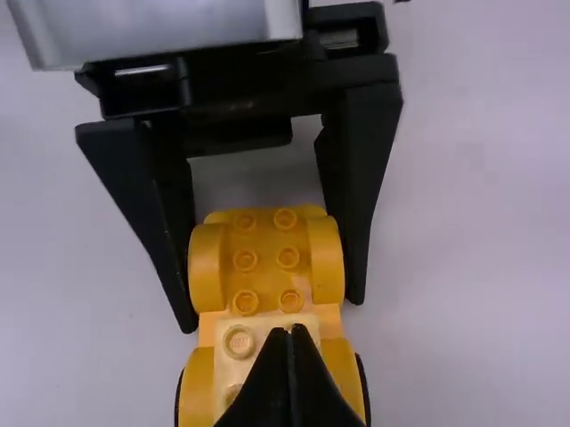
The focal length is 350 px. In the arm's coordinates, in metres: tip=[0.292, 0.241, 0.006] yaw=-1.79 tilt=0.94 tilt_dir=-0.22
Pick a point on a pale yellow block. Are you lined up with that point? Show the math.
Pale yellow block: pixel (238, 357)
Spot straight below the gripper: (290, 362)
Offset right in the picture ≈ -0.015 m
Offset up in the picture ≈ -0.001 m
Picture right, in the arm's axes = (cos(yaw), sin(yaw)) = (cos(-1.79), sin(-1.79)) = (-0.217, -0.976)
Picture up, in the arm's axes = (-sin(yaw), cos(yaw)) = (0.976, -0.217)
Move = offset right * picture right + offset up * picture up = -0.015 * (-0.217, -0.976) + (-0.001) * (0.976, -0.217) = (0.002, 0.015) m
New position = tip + move = (0.292, 0.241) + (0.002, 0.015) = (0.294, 0.256) m
Distance to move = sqrt(0.002^2 + 0.015^2) = 0.015 m
Lined up (within 0.02 m)? 0.015 < 0.02, so yes
